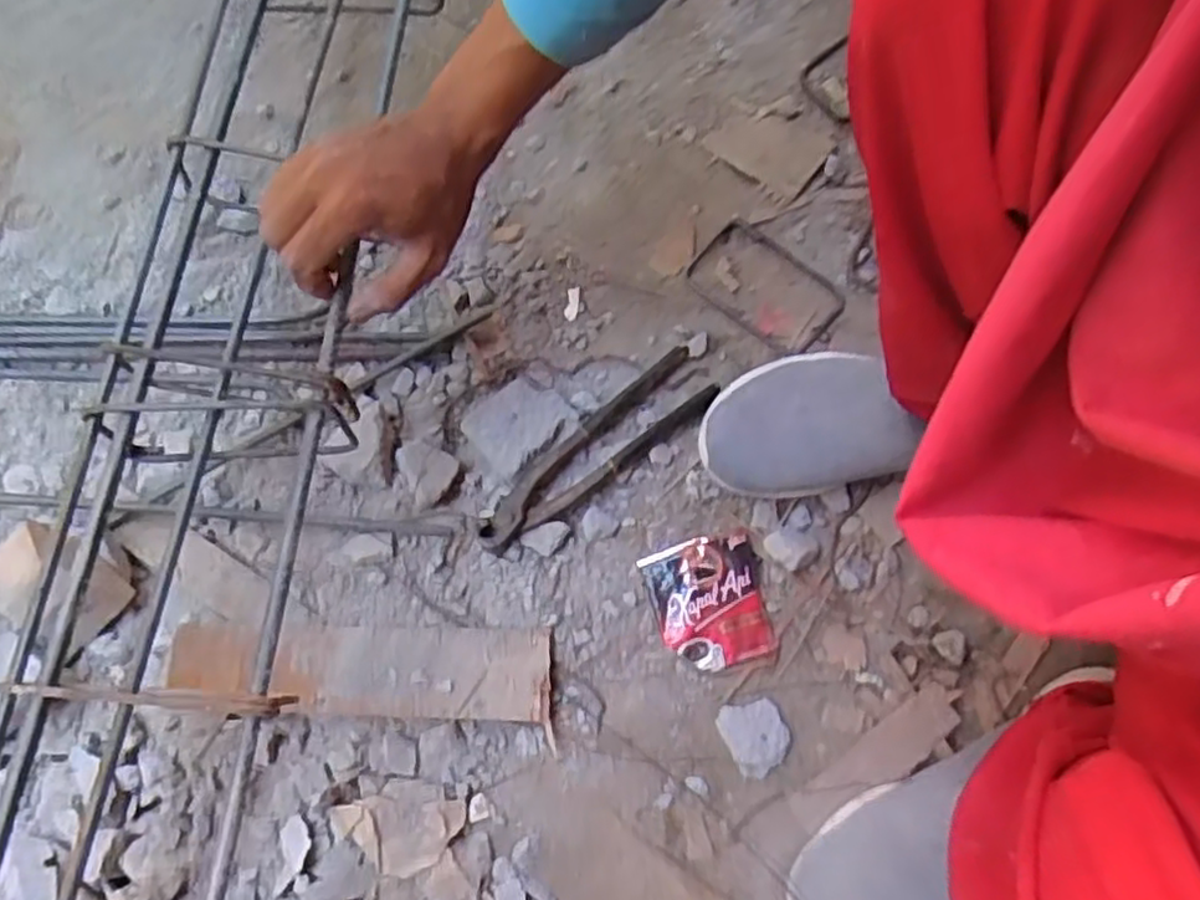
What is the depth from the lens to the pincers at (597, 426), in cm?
64.3
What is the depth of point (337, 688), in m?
0.569
